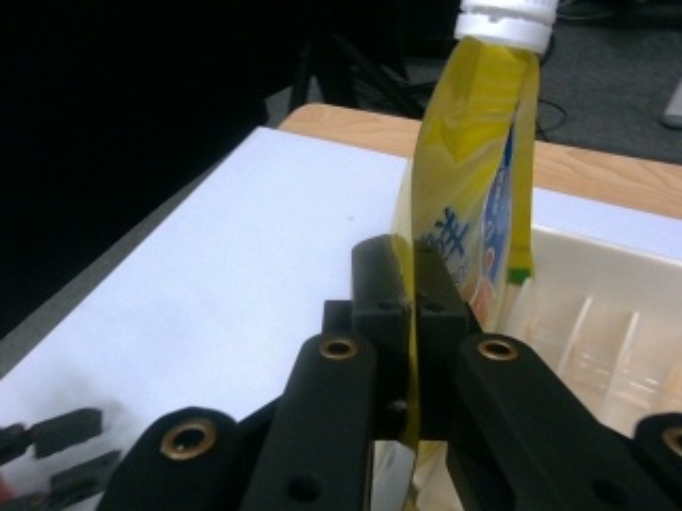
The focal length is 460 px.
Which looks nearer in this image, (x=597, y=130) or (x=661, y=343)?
(x=661, y=343)

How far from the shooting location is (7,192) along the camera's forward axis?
2.674ft

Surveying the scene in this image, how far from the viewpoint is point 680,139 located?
1.195 metres

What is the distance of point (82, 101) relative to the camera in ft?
2.857

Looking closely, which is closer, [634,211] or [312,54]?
[634,211]

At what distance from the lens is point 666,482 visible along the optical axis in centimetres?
5.1

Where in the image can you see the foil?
(469, 135)

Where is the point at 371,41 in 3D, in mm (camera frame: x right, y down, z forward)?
(88, -605, 1303)

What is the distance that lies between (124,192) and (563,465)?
1.062m

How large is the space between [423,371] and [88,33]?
1006mm

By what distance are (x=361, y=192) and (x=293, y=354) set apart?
0.163 meters

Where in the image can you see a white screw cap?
(506, 24)

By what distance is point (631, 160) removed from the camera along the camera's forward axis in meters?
0.367

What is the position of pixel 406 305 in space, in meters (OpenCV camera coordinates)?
(0.012, 0.009, 0.082)

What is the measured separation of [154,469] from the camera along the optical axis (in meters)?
0.051

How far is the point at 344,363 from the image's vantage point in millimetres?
70

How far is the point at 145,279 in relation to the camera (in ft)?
1.394

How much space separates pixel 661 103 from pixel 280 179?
52.31 inches

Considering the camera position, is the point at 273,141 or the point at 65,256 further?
the point at 65,256
